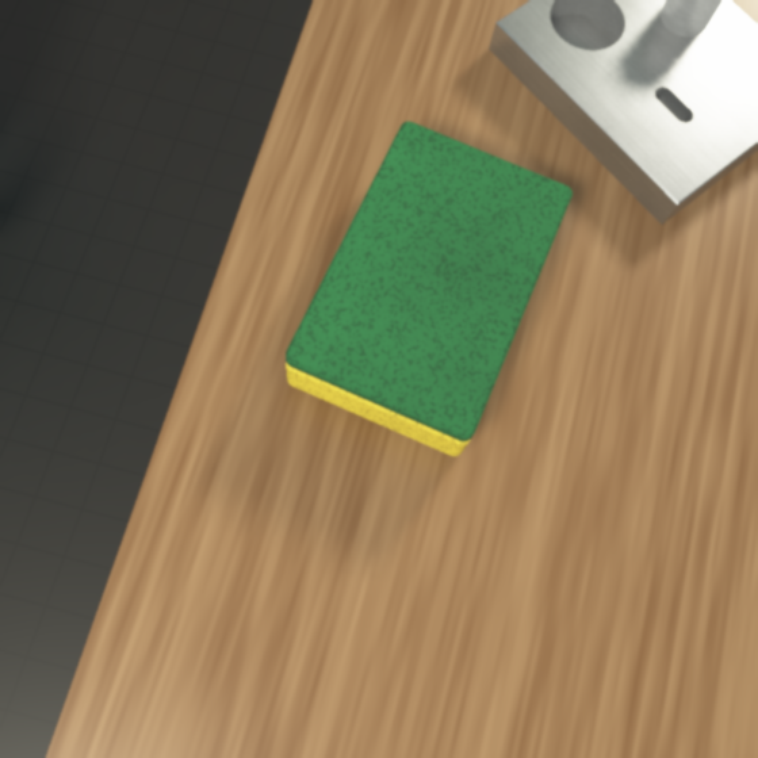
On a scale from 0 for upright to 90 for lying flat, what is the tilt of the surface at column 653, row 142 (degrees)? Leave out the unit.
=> 90
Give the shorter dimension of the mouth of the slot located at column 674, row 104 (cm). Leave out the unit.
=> 0.7
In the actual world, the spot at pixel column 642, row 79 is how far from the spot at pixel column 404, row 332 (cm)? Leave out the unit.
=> 13.9
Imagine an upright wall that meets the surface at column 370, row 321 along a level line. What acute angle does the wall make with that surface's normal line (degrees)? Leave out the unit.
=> 0
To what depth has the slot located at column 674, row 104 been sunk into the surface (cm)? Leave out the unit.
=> 0.7
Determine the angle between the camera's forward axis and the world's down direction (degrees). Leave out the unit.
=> 19
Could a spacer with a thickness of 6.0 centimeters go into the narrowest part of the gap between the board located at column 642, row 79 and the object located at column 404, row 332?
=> No.
